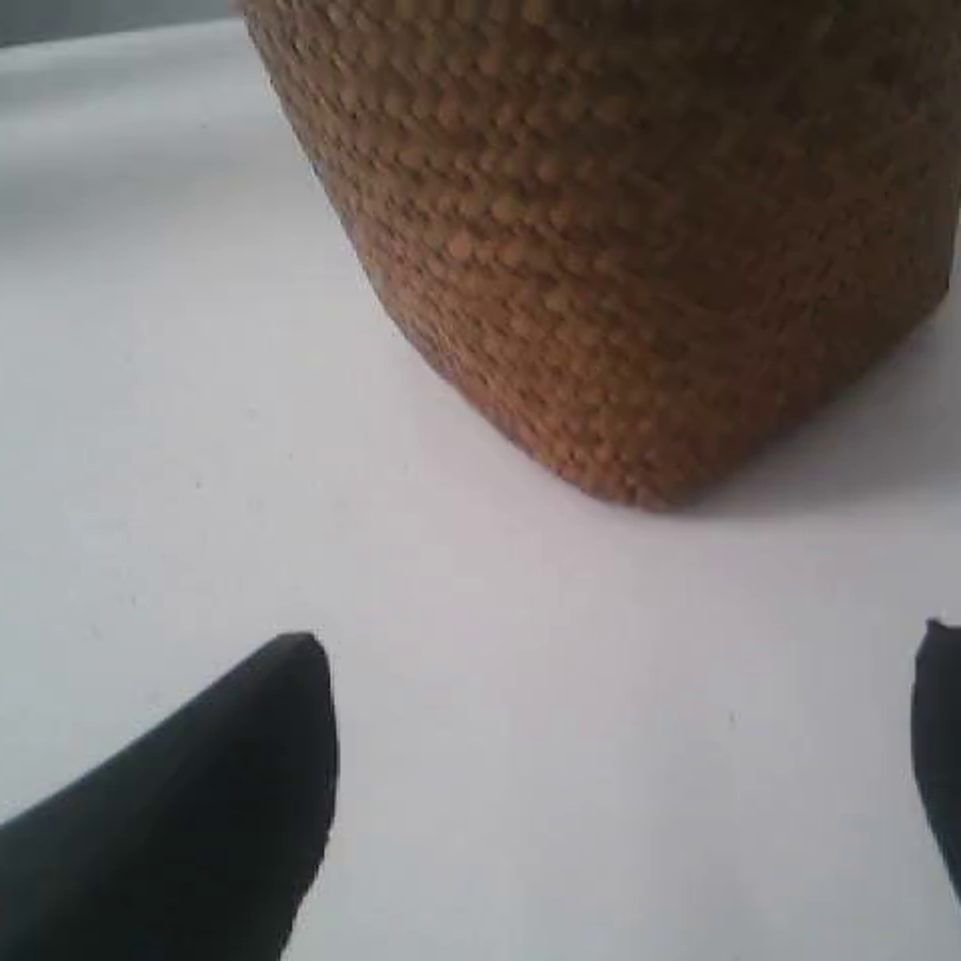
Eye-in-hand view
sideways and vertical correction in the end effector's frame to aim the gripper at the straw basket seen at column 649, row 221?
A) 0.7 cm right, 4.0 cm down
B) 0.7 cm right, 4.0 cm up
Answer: B
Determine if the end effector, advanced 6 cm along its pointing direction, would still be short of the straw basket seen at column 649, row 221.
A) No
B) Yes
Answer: B
